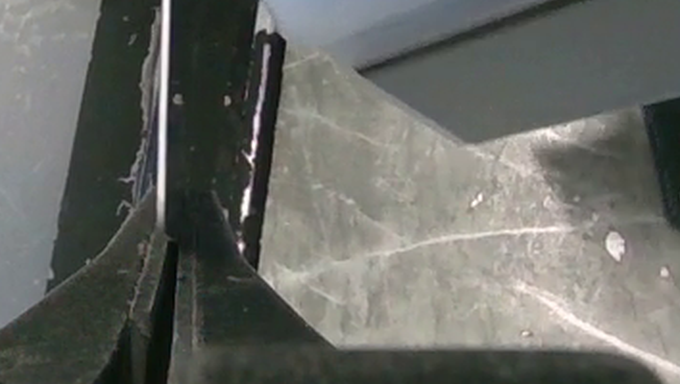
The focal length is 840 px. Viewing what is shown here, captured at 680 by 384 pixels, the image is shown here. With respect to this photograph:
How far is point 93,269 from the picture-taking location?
0.10 metres

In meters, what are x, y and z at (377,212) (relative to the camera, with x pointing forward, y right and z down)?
(0.313, 0.012, 0.007)

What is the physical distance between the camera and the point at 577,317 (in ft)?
0.88

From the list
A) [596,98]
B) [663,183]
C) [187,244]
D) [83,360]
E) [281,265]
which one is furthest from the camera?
[281,265]

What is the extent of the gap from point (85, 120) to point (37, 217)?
0.184ft

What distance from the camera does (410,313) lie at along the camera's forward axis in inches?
11.64

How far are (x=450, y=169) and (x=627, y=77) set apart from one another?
110mm

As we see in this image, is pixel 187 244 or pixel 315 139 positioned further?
pixel 315 139

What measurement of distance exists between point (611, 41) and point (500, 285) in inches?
4.66

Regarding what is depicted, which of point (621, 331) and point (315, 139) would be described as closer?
point (621, 331)

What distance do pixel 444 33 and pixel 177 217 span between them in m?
0.08

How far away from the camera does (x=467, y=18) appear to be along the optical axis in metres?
0.17

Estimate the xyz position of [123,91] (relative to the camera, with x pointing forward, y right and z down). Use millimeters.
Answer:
(398, -107, -49)

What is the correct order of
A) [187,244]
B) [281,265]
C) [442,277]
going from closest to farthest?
[187,244]
[442,277]
[281,265]

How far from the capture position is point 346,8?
0.18 metres

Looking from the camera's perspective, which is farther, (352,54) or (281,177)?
(281,177)

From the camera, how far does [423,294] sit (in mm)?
295

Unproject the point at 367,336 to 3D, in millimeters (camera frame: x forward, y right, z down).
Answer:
(302, 8, 50)

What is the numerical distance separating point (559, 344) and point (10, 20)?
367 millimetres

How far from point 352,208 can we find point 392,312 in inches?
1.66

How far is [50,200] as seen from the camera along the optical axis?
411mm

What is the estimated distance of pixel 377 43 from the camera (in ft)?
0.61

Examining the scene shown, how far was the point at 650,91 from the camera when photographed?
7.87 inches
